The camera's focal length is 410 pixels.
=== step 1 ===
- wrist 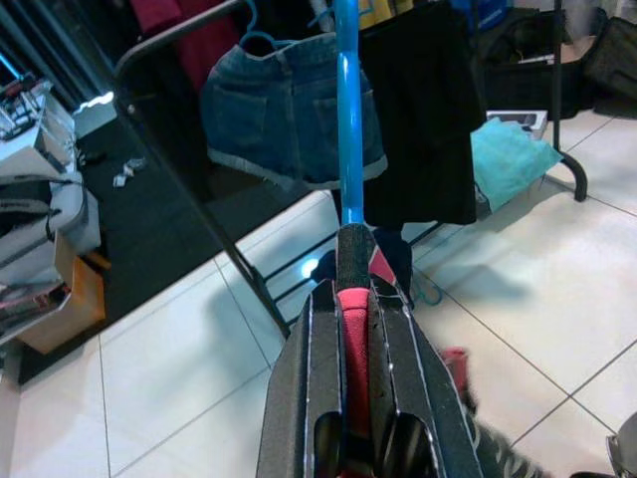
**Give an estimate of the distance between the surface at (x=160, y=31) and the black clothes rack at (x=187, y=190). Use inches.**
11.6 inches

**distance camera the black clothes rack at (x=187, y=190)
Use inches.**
30.3 inches

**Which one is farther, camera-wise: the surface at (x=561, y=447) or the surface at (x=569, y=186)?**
the surface at (x=569, y=186)

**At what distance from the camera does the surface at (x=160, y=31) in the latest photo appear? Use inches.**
29.2 inches

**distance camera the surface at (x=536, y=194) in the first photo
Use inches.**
51.6 inches

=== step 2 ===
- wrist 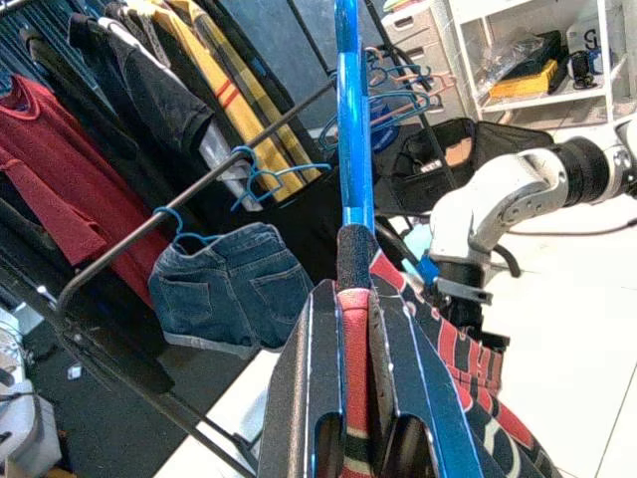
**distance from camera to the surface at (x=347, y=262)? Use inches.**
4.4 inches

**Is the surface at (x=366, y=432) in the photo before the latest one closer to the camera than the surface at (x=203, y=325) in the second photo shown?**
yes

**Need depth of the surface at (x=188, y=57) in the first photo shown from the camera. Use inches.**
32.2 inches

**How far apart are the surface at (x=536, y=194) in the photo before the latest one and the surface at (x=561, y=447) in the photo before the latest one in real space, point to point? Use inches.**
30.4 inches

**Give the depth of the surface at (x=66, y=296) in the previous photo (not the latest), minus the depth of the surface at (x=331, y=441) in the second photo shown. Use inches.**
50.2 inches

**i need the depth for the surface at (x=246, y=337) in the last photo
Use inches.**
35.0 inches

